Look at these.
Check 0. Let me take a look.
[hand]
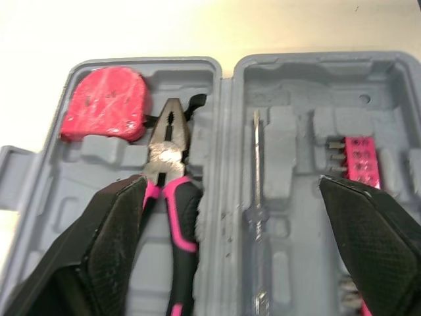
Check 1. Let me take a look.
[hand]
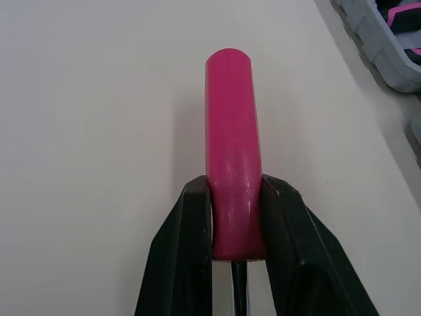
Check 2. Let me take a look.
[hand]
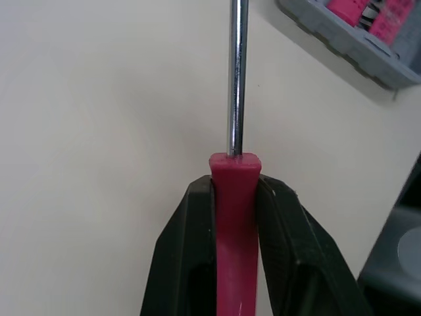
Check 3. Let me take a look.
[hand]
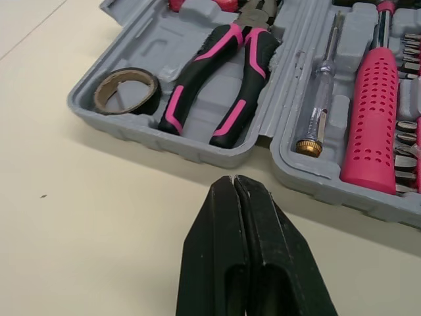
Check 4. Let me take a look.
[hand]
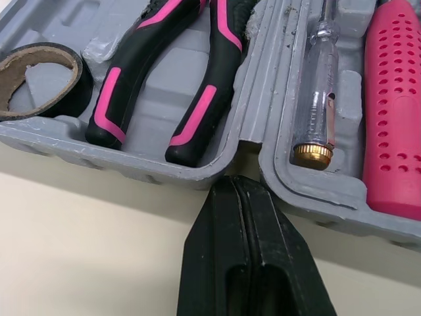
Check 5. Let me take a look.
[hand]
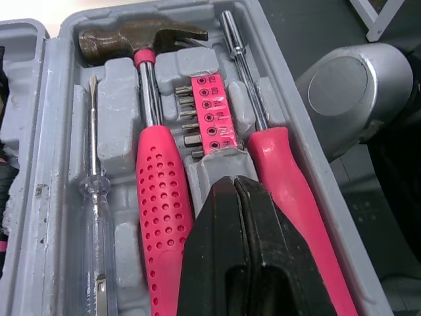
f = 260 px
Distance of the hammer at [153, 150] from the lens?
I'd estimate 11.5 cm.

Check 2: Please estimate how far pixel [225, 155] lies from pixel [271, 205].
Looks like 2.9 cm.

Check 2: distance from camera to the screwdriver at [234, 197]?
I'd say 8.9 cm.

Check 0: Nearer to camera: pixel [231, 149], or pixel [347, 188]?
I'd say pixel [347, 188].

